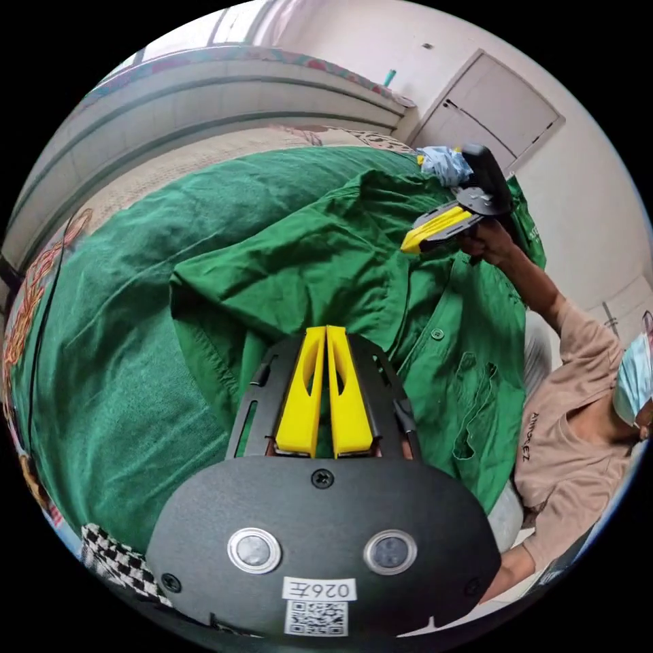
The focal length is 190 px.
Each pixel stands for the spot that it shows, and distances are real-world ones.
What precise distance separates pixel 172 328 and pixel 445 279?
0.49 metres

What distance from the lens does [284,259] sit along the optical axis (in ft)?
0.80

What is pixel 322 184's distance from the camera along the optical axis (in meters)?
0.35

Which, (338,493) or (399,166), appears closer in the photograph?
(338,493)

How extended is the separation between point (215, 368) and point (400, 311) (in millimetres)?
268

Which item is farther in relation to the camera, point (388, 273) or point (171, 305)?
point (388, 273)

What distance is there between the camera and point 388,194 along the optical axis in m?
0.41

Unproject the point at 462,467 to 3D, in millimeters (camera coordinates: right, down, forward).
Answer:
(222, 225, 224)

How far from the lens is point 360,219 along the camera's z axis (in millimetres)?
337

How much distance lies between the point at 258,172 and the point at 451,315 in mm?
478

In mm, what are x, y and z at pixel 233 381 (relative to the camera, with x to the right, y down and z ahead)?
(-112, 56, 203)

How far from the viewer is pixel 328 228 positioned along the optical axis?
0.938ft

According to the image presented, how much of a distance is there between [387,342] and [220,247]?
286 millimetres

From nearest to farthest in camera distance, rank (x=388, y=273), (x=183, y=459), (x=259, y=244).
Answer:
(x=183, y=459), (x=259, y=244), (x=388, y=273)

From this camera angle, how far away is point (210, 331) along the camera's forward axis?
0.21 meters

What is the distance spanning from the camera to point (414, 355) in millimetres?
262

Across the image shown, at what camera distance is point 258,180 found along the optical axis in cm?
29.3

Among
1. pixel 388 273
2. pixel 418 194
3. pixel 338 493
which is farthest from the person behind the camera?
pixel 418 194

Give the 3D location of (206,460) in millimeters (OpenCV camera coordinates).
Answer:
(-141, 147, 162)

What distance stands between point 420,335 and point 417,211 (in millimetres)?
398

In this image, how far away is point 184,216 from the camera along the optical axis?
221 millimetres

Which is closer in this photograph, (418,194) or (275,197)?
(275,197)

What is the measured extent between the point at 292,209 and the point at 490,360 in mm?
506
